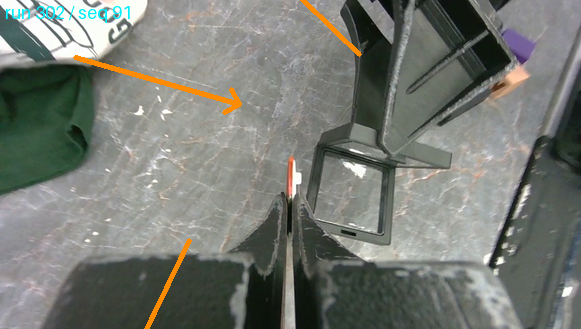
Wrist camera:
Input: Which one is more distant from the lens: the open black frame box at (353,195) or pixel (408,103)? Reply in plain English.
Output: The open black frame box at (353,195), by depth.
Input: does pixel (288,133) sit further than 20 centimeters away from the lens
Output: yes
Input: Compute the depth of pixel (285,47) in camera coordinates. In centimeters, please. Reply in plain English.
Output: Around 34.1 centimeters.
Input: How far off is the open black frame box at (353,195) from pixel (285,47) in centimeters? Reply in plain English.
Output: 18.8 centimeters or so.
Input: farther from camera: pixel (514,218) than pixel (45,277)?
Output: yes
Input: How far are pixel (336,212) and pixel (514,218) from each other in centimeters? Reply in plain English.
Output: Around 18.2 centimeters, point to point.
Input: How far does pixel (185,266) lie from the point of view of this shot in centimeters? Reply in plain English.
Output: Looks like 3.3 centimeters.
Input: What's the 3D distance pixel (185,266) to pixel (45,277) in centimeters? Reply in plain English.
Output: Straight line: 27.0 centimeters.
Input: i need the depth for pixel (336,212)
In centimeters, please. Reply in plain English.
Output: The depth is 27.2 centimeters.
